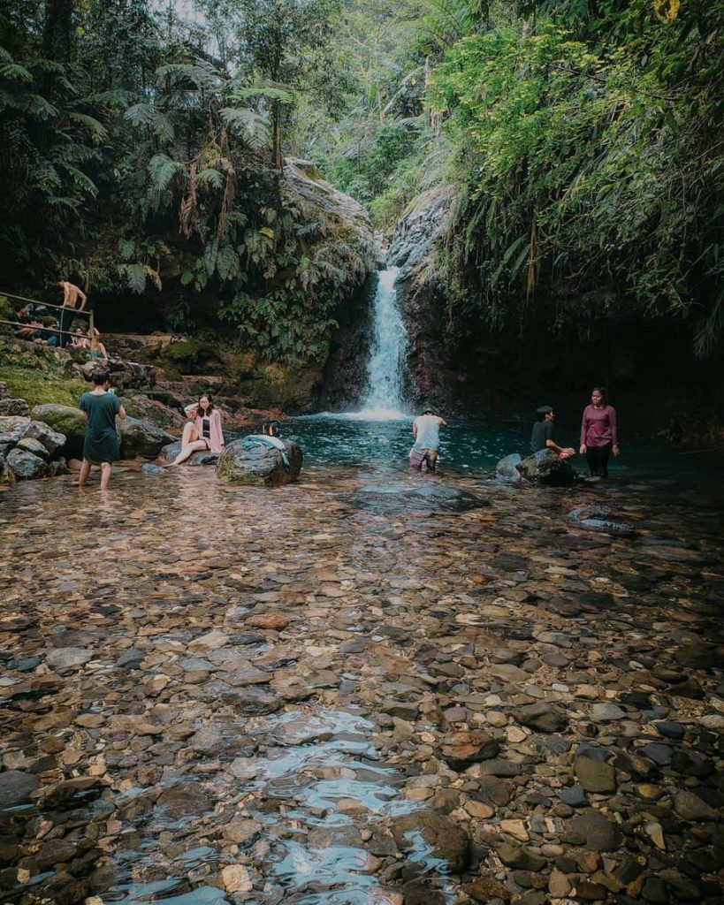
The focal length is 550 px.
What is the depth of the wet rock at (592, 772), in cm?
235.0
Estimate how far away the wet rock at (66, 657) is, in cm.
316.4
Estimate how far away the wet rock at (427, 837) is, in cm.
199.4
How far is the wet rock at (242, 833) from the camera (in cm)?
198.5
